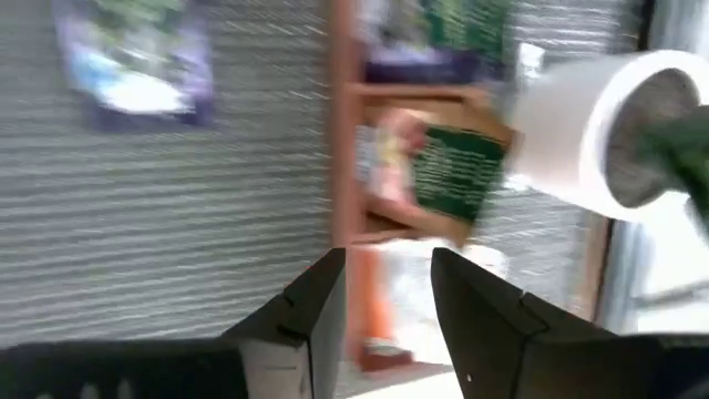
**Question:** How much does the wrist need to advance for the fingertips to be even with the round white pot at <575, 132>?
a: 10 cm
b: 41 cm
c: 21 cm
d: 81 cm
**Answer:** a: 10 cm

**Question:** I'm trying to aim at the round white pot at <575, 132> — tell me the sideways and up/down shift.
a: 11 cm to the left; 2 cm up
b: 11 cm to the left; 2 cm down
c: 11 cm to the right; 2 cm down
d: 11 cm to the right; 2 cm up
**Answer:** d: 11 cm to the right; 2 cm up

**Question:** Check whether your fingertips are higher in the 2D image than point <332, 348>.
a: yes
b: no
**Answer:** a: yes

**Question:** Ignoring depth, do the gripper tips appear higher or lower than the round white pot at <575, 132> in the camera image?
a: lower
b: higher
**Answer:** a: lower

